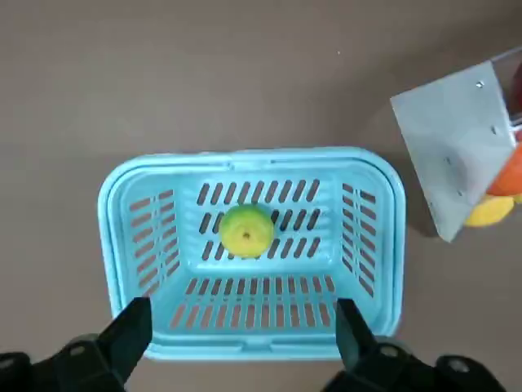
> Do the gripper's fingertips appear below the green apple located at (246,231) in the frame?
yes
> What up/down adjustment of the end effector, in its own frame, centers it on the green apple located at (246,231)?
3.0 centimeters down
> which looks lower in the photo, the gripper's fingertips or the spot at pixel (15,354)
the spot at pixel (15,354)
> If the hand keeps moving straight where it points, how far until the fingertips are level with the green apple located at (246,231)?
approx. 29.0 centimeters
